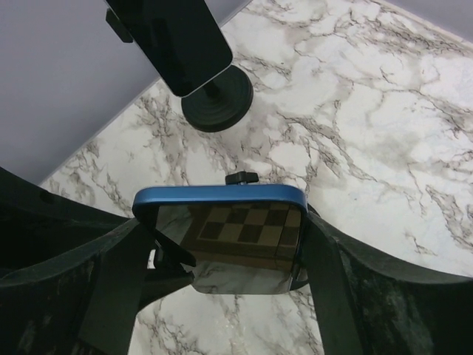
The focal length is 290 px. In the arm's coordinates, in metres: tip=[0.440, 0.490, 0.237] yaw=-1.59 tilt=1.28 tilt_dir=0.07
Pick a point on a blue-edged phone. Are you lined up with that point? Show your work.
Blue-edged phone: pixel (240, 231)
Spot straight below the gripper: (226, 217)
Offset right in the image ≈ 0.011 m
Offset up in the image ≈ -0.011 m
Image right, in the arm's axes = (cos(yaw), sin(yaw)) = (cos(-1.59), sin(-1.59)) = (-0.019, -1.000)
Image up, in the arm's axes = (-sin(yaw), cos(yaw)) = (1.000, -0.019)
Move = offset right × image right + offset up × image up = 0.011 × (-0.019, -1.000) + (-0.011) × (1.000, -0.019) = (-0.011, -0.011) m
Goal = tip + move = (0.440, 0.490) + (-0.011, -0.011) = (0.429, 0.479) m
Length of the move = √((-0.011)² + (-0.011)²) = 0.016 m
Lined up (within 0.02 m)? 0.016 < 0.02, so yes
